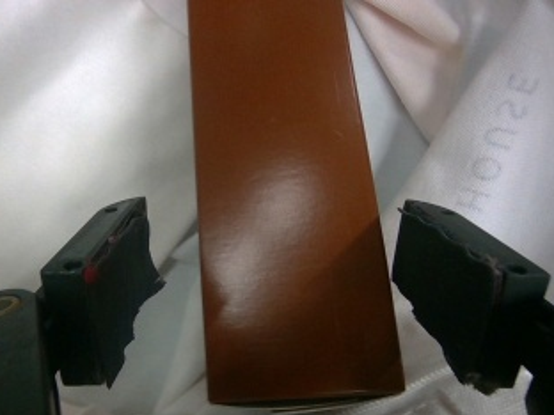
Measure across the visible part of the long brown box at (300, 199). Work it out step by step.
Physical size ≈ 4.7 cm
Opposite edges: (199, 205), (373, 195)
Size in the image = √((373 - 199)² + (205 - 195)²) = 174 px
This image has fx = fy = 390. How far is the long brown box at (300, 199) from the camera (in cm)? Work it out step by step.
Depth = focal length · physical size / size in the image = 390 · 4.7 / 174 = 10.5 cm
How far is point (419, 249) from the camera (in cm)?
8.5
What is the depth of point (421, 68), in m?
0.18
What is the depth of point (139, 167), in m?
0.17
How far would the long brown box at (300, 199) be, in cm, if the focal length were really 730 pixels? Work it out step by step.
Depth = focal length · physical size / size in the image = 730 · 4.7 / 174 = 19.7 cm
